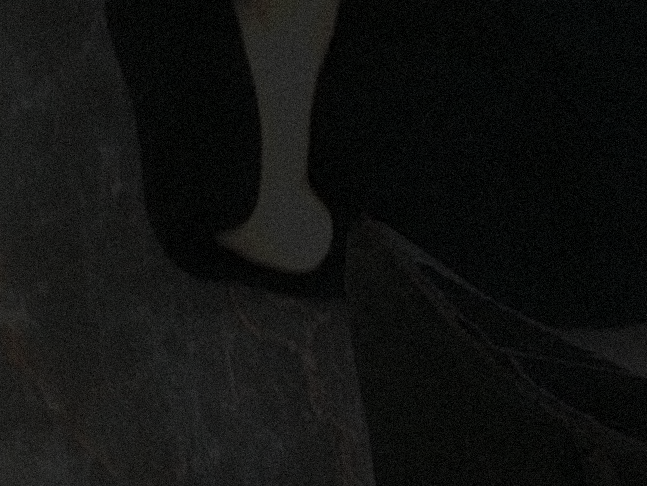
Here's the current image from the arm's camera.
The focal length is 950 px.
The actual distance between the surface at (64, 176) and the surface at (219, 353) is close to six centimetres.
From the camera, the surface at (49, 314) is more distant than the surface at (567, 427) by fourteen centimetres.
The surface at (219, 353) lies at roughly twenty-three centimetres from the camera.
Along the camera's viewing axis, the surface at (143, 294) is twenty-two centimetres out.
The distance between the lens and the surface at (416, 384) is eleven centimetres.
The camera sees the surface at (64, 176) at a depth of twenty-two centimetres.
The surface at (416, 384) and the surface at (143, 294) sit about twelve centimetres from each other.
